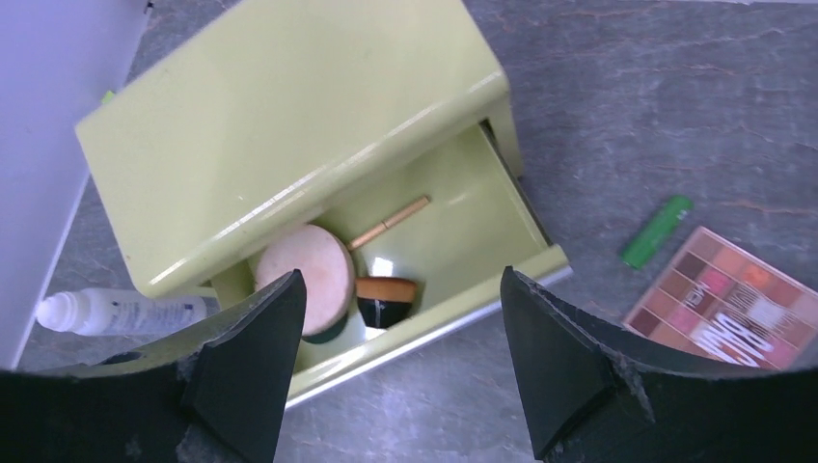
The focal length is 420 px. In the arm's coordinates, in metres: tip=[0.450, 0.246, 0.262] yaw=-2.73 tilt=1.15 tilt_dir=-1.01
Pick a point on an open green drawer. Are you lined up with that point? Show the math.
Open green drawer: at (540, 260)
Going straight down, the gripper lands at: (462, 303)
Offset right in the picture ~ 0.048 m
Offset up in the picture ~ 0.024 m
Picture right, in the arm's axes = (cos(yaw), sin(yaw)) = (cos(-2.73), sin(-2.73)) = (-0.916, -0.400)
Picture up, in the arm's axes = (-sin(yaw), cos(yaw)) = (0.400, -0.916)
Move = offset right * picture right + offset up * picture up = 0.048 * (-0.916, -0.400) + 0.024 * (0.400, -0.916) = (-0.034, -0.041) m
Goal = tip + move = (0.450, 0.246) + (-0.034, -0.041) = (0.416, 0.205) m
Length of the move = sqrt((-0.034)**2 + (-0.041)**2) = 0.053 m
Lined up (within 0.02 m)? 0.053 >= 0.02, so no
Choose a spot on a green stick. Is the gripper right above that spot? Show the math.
Green stick: at (656, 231)
Going straight down, the gripper lands at: (462, 303)
Offset right in the picture ~ 0.138 m
Offset up in the picture ~ 0.062 m
Picture right, in the arm's axes = (cos(yaw), sin(yaw)) = (cos(-2.73), sin(-2.73)) = (-0.916, -0.400)
Picture up, in the arm's axes = (-sin(yaw), cos(yaw)) = (0.400, -0.916)
Move = offset right * picture right + offset up * picture up = 0.138 * (-0.916, -0.400) + 0.062 * (0.400, -0.916) = (-0.102, -0.112) m
Goal = tip + move = (0.450, 0.246) + (-0.102, -0.112) = (0.348, 0.134) m
Length of the move = sqrt((-0.102)**2 + (-0.112)**2) = 0.151 m
Lined up (within 0.02 m)? 0.151 >= 0.02, so no
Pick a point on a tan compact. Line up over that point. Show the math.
Tan compact: at (309, 260)
Going straight down, the gripper lands at: (462, 303)
Offset right in the picture ~ -0.129 m
Offset up in the picture ~ 0.039 m
Picture right, in the arm's axes = (cos(yaw), sin(yaw)) = (cos(-2.73), sin(-2.73)) = (-0.916, -0.400)
Picture up, in the arm's axes = (-sin(yaw), cos(yaw)) = (0.400, -0.916)
Move = offset right * picture right + offset up * picture up = -0.129 * (-0.916, -0.400) + 0.039 * (0.400, -0.916) = (0.134, 0.016) m
Goal = tip + move = (0.450, 0.246) + (0.134, 0.016) = (0.584, 0.262) m
Length of the move = sqrt(0.134**2 + 0.016**2) = 0.135 m
Lined up already (within 0.02 m)? 0.135 >= 0.02, so no
